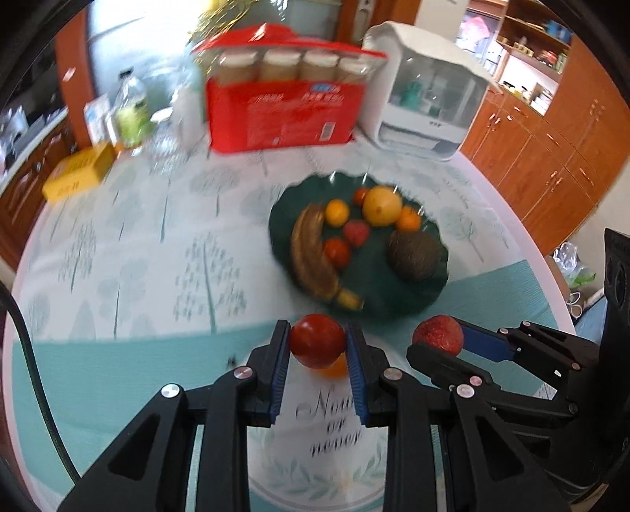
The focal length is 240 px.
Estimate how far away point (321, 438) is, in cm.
18.6
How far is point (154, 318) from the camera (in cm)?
22.0
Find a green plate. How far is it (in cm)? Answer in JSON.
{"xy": [388, 295], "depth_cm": 27.3}
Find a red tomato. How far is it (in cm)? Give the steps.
Pixel: (315, 338)
Edges: (297, 360), (335, 322)
Span in pixels = √((335 − 297)² + (360 − 322)²) = 54 px
Physical span ≈ 2.6 cm
Depth = focal length × physical span / span in pixels = 240 × 2.6 / 54 = 11.6 cm
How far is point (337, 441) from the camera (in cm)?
18.6
